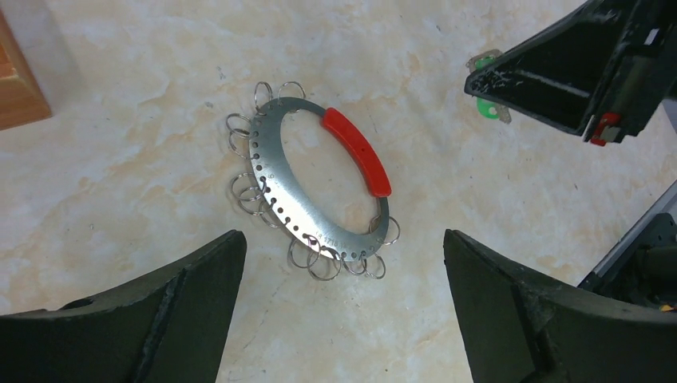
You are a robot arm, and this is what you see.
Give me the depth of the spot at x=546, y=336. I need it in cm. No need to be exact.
About 7 cm.
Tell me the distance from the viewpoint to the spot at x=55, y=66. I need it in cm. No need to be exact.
The depth is 20 cm.
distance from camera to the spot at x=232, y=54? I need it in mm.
Depth: 248 mm.
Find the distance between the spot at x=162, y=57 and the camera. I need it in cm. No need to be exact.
23 cm from the camera.
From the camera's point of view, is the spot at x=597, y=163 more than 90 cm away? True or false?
False
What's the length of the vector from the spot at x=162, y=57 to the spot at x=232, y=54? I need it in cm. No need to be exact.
About 5 cm.
